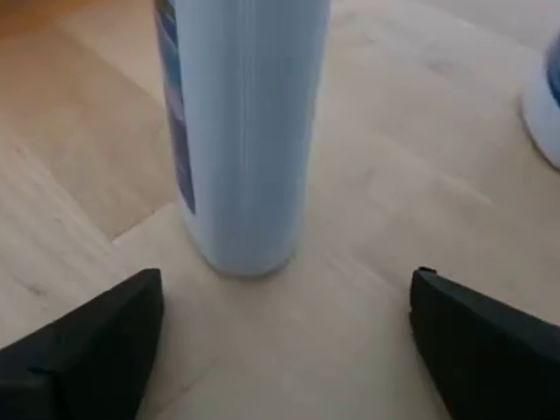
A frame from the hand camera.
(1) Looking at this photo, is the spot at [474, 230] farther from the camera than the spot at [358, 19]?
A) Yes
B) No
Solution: B
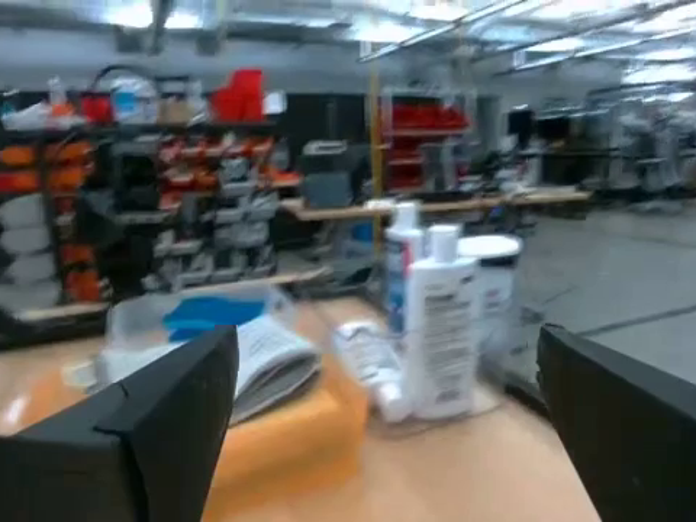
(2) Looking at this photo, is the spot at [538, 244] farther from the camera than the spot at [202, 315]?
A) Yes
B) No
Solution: A
